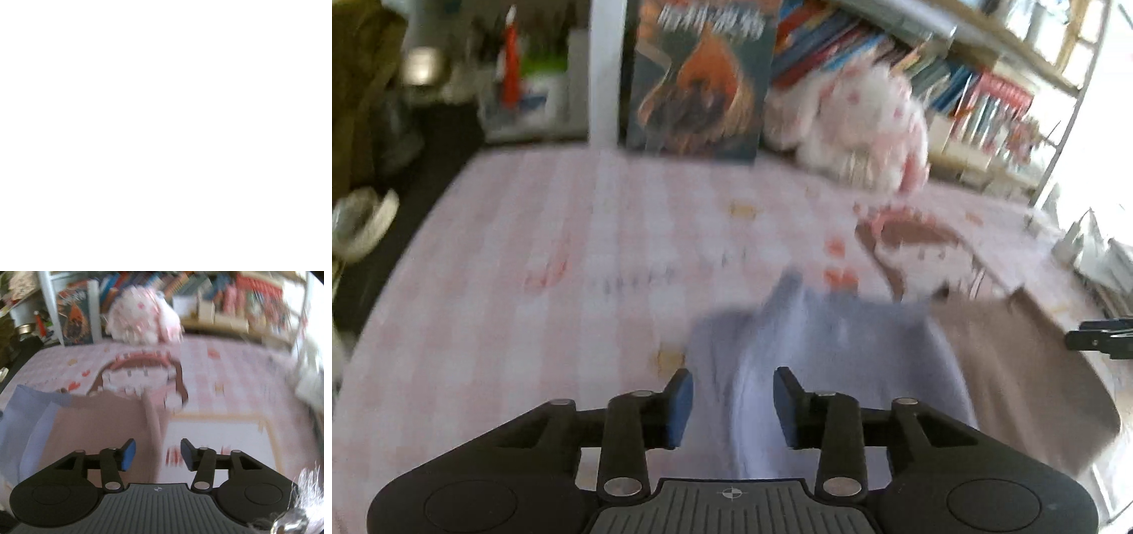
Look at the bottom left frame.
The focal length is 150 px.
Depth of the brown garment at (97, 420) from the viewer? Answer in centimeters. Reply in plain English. Along the camera's viewing axis, the brown garment at (97, 420) is 21.0 cm out.
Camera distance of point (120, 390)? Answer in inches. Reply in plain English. The camera sees point (120, 390) at a depth of 11.3 in.
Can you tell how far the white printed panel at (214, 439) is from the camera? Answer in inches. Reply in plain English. Along the camera's viewing axis, the white printed panel at (214, 439) is 8.1 in out.
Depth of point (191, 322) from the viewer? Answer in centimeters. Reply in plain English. The camera is separated from point (191, 322) by 43.0 cm.
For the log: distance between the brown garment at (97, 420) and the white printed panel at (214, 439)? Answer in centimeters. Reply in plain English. Straight-line distance, the brown garment at (97, 420) to the white printed panel at (214, 439): 17.4 cm.
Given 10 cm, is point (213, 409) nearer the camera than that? no
